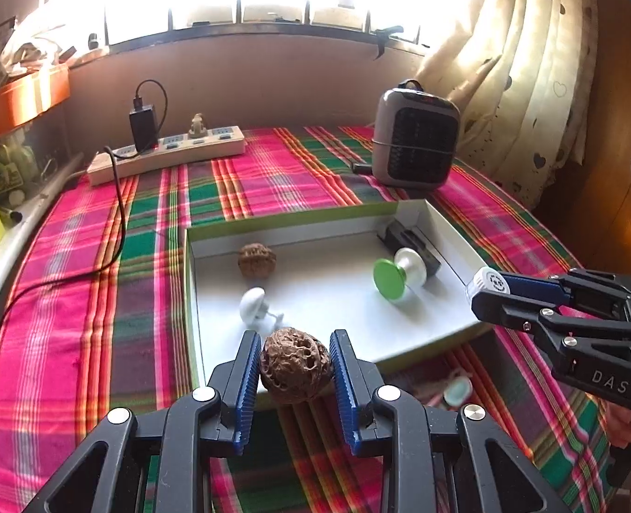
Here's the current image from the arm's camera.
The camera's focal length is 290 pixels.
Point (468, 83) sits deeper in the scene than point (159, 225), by 8.3 inches.
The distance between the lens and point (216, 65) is 17.7 inches.
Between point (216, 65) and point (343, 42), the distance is 10.5 inches.
